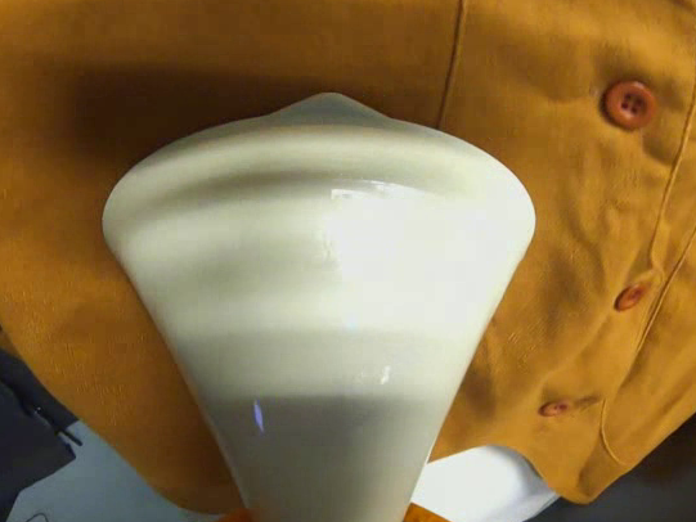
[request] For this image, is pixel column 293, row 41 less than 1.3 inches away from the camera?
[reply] no
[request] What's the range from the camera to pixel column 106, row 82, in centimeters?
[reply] Maybe 7.1 centimeters.
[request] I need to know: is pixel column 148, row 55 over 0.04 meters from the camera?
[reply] yes
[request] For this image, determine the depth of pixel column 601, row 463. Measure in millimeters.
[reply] Roughly 187 millimeters from the viewpoint.
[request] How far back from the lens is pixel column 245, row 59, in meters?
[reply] The depth is 0.075 meters.
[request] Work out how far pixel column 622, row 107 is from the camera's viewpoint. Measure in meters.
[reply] 0.088 meters.
